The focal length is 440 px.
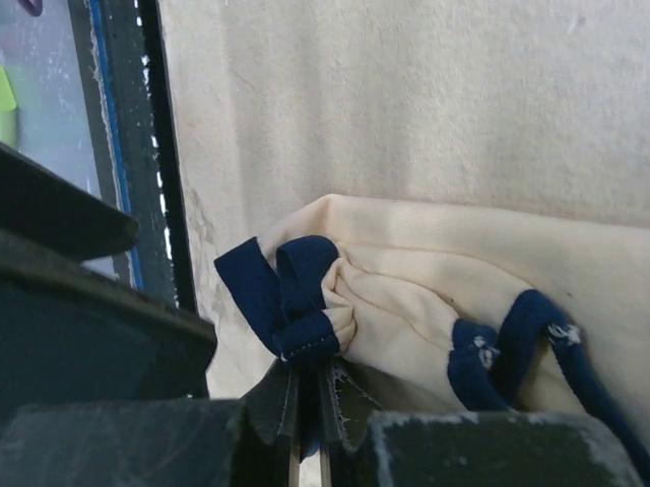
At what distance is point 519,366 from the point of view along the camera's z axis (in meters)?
0.089

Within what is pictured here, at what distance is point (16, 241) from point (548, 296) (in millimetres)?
94

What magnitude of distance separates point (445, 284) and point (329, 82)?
68 mm

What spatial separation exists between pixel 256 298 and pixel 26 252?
7.2cm

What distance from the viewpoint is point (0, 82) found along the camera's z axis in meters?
0.542

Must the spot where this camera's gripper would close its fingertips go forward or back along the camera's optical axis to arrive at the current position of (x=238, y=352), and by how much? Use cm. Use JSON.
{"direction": "forward", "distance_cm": 7.2}

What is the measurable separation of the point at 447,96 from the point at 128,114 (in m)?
0.215

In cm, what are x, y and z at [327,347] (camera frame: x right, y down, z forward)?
(0.1, 2.8, 11.8)

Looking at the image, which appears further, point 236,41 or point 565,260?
point 236,41

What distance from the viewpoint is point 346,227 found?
0.127m

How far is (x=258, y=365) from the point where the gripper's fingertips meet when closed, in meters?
0.066

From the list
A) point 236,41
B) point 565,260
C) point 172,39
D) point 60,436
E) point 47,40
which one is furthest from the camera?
point 47,40

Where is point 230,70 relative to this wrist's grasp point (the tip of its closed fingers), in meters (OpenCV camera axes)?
(-0.032, -0.104, 0.023)

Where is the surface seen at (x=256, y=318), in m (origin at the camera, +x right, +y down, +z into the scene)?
(-0.020, 0.022, 0.129)

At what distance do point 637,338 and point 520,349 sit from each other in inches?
0.78

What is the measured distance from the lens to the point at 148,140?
24.2 centimetres

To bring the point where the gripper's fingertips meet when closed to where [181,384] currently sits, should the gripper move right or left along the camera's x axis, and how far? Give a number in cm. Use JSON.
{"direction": "left", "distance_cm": 2.2}

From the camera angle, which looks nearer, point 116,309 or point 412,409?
point 116,309

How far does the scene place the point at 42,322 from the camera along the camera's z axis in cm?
6.4

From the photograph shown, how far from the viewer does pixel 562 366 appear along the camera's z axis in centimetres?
8.6

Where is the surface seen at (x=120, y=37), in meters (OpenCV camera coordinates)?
(-0.112, -0.113, 0.239)

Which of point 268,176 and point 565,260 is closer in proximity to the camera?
point 565,260

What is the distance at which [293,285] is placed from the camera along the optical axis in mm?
128

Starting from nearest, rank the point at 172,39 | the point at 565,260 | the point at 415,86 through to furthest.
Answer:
the point at 565,260
the point at 415,86
the point at 172,39

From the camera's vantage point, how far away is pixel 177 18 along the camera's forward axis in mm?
194

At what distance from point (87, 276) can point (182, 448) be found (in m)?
0.047

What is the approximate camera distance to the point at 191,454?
0.032m
